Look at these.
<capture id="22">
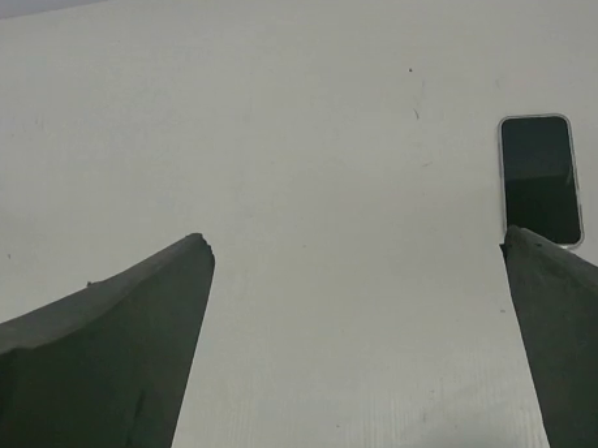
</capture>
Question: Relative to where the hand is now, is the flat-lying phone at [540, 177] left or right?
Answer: Right, as far as I can tell.

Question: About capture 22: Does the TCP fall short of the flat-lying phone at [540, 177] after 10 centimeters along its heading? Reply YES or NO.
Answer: YES

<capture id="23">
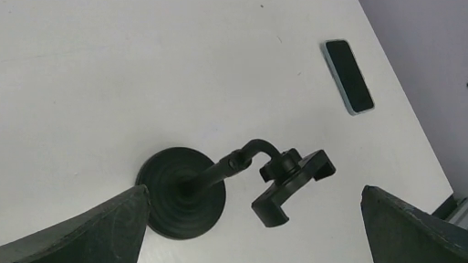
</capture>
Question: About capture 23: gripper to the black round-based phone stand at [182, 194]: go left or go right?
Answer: Going by the photo, left.

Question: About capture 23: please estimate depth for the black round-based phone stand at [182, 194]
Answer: The depth is 42.4 centimeters.

